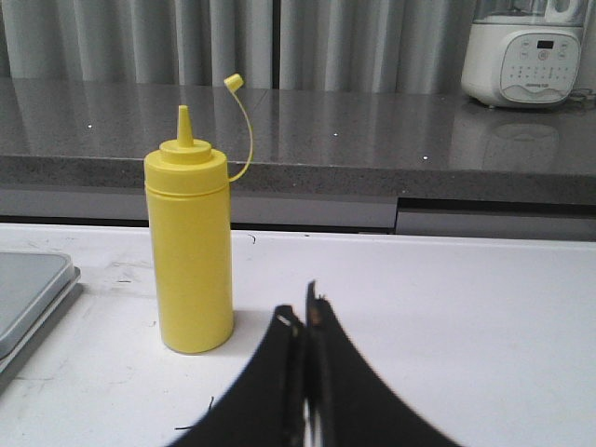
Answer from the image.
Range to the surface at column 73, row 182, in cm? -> Maybe 58.2 cm.
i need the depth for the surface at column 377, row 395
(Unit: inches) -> 2.9 in.
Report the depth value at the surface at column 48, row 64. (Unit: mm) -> I'd estimate 1157 mm.
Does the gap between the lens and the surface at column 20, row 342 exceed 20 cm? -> yep
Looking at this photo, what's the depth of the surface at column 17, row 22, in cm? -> 109.1 cm, roughly.
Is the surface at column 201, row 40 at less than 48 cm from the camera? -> nope
